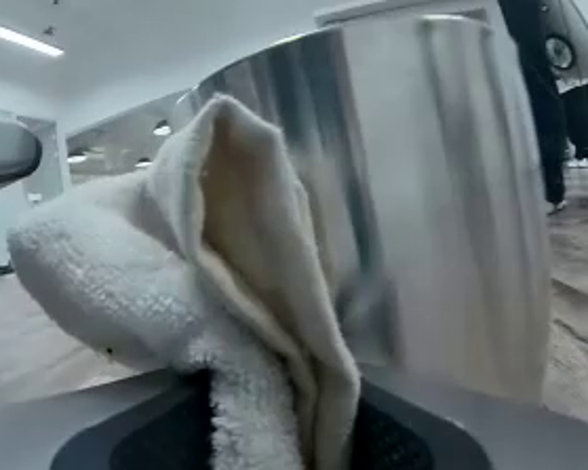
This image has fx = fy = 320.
distance from the point at 24,112 to the point at 138,119? Give it in m. Just the number.
1.94
what is distance between the point at 222,34 and the point at 26,317
Give it in m. Just the number.
4.63
Of the two, the point at 138,119 and the point at 51,49, which is closest to the camera?
point at 51,49
So which is further, the point at 26,317 or the point at 1,213?
point at 1,213
I want to know how far the point at 234,22 is from the camera. Give it in m. Just the number.
4.06
how far away is the point at 222,34 from the camera in this shot
Give it in m. Just the number.
4.13
The point at 24,112 is how far from the camera? Give it in m. Just the number.
3.89
